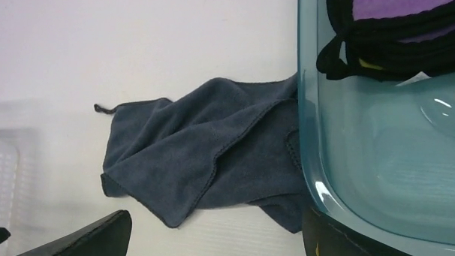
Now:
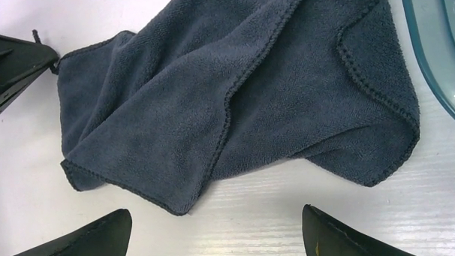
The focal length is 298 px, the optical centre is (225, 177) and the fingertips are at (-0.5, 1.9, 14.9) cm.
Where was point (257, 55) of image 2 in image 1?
[238, 136]
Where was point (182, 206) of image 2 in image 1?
[174, 221]
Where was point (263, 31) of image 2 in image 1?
[245, 122]
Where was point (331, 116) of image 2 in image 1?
[275, 183]
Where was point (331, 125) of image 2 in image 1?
[273, 188]
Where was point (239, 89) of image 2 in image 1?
[222, 154]
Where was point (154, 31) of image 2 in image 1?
[181, 104]
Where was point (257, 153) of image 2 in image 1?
[228, 196]
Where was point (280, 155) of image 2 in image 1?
[241, 201]
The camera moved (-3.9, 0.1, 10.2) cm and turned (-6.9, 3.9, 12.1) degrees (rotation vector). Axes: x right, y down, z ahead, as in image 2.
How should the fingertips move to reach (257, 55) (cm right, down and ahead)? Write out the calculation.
Same point in image 1: (238, 136)
Lens distortion: small
Corrected for the turn = (238, 136) rotated by (6.9, -3.9, -12.1) degrees = (205, 99)
Shift in x = 205 − 257 = -52 px
Pixels from centre = 205 − 225 = -20 px
Depth = (focal length × move right − pixels from centre × move ahead) / shift = (298 × (-3.9) − (-20) × 10.2) / (-52) = (-1162.2 − (-204)) / (-52) = -958.2 / (-52) = 18.4 cm
Right of the camera = (x − centre x) × depth / focal length = (257 − 225) × 18.4 / 298 = 2.0 cm
Down from the camera = (y − centre y) × depth / focal length = (55 − 177) × 18.4 / 298 = -7.5 cm
From the fingertips = (right, down, depth) − fingertips = (2.0, -7.5, 18.4) − (-0.5, 1.9, 14.9) = (2.5, -9.4, 3.5) cm
Between the fingers? no
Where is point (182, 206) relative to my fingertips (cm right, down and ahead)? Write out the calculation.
Same point in image 1: (174, 221)
Lens distortion: small
Corrected for the turn = (174, 221) rotated by (6.9, -3.9, -12.1) degrees = (160, 197)
Shift in x = 160 − 182 = -22 px
Pixels from centre = 160 − 225 = -65 px
Depth = (focal length × move right − pixels from centre × move ahead) / shift = (298 × (-3.9) − (-65) × 10.2) / (-22) = (-1162.2 − (-663)) / (-22) = -499.2 / (-22) = 22.7 cm
Right of the camera = (x − centre x) × depth / focal length = (182 − 225) × 22.7 / 298 = -3.3 cm
Down from the camera = (y − centre y) × depth / focal length = (206 − 177) × 22.7 / 298 = 2.2 cm
From the fingertips = (right, down, depth) − fingertips = (-3.3, 2.2, 22.7) − (-0.5, 1.9, 14.9) = (-2.8, 0.3, 7.8) cm
Between the fingers? no
